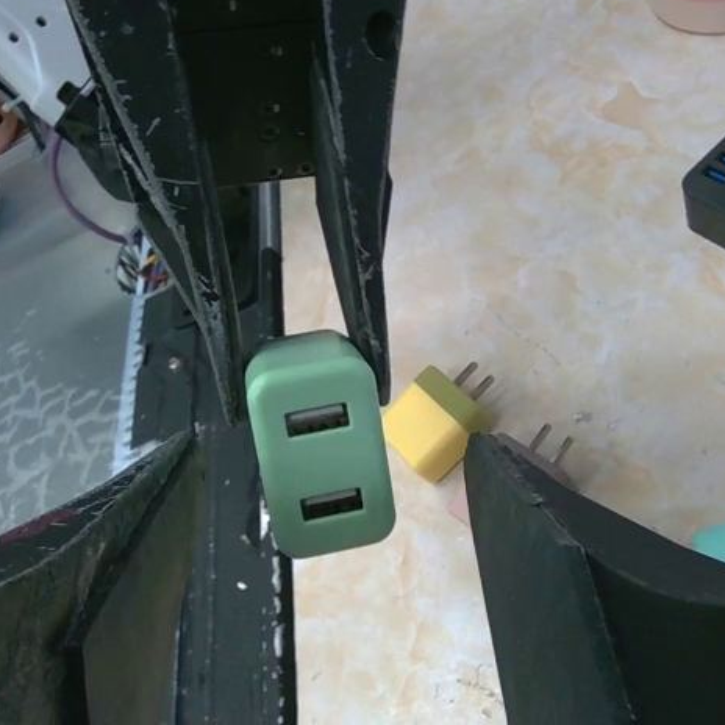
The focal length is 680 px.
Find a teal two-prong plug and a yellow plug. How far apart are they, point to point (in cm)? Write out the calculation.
Teal two-prong plug: at (314, 416), depth ≈ 13.4 cm
Yellow plug: at (435, 413), depth ≈ 33.2 cm
Offset across the image ≈ 5.0 cm
Depth offset = 33.2 − 13.4 = 19.8 cm
Total distance = √(offset across the image² + depth offset²) = √(5.0² + 19.8²) = 20.4 cm
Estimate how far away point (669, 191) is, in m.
0.36
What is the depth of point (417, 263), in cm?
42.1
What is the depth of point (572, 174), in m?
0.40
